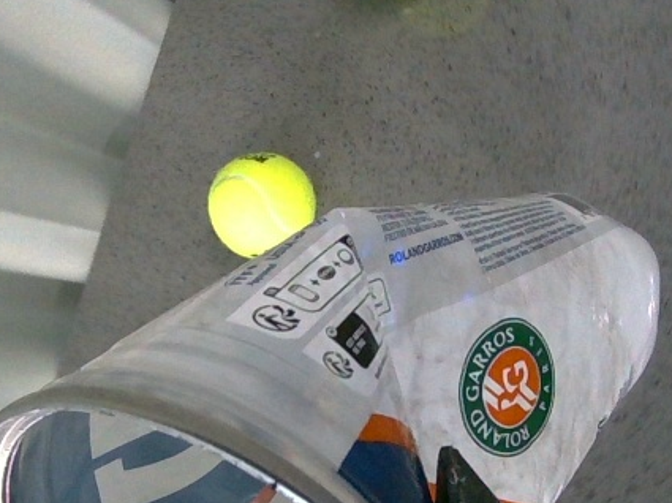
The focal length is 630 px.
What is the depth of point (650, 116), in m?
0.333
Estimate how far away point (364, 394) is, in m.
0.083
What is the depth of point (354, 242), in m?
0.113
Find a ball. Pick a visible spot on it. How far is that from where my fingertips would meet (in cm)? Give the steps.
Where the fingertips would meet: at (413, 474), depth ≈ 10.2 cm
Ball: at (261, 198), depth ≈ 38.0 cm
Forward = object depth − fingertip depth = 38.0 − 10.2 = 27.8 cm
Right of the fingertips ≈ -6.7 cm
Down from the fingertips ≈ -10.7 cm
Straight-line distance = √(forward² + right² + down²) = √(27.8² + (-6.7)² + (-10.7)²) = 30.5 cm
